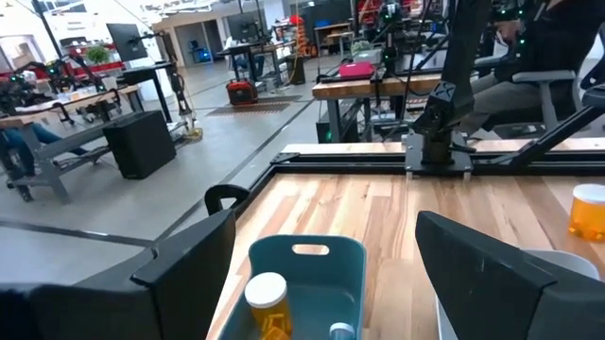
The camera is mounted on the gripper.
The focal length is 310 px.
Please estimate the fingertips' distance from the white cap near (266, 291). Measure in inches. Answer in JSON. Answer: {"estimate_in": 9.4}
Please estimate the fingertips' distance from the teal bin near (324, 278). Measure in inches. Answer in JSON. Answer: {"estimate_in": 12.3}
